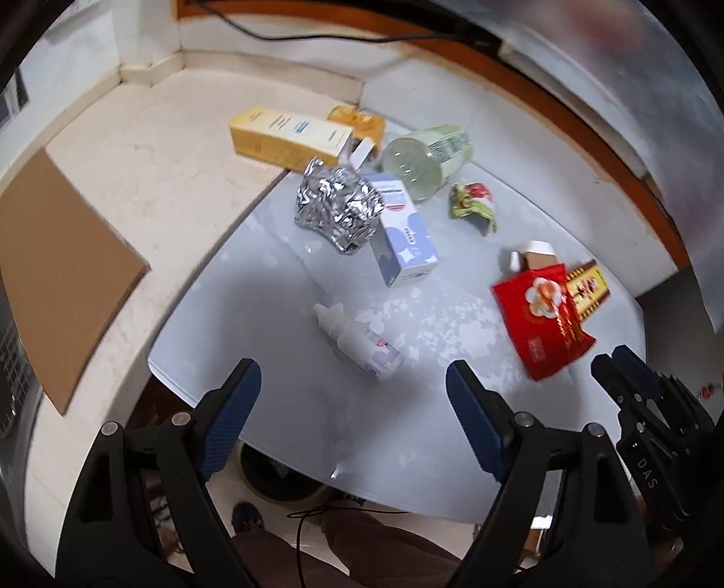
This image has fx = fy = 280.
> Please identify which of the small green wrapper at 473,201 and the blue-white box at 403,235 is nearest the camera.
the blue-white box
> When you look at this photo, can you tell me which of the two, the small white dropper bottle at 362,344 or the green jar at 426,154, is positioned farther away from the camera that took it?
the green jar
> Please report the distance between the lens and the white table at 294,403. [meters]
0.181 m
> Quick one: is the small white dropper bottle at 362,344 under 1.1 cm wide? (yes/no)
no
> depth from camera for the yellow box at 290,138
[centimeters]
22.4 cm
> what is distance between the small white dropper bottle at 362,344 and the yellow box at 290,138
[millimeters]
188 mm
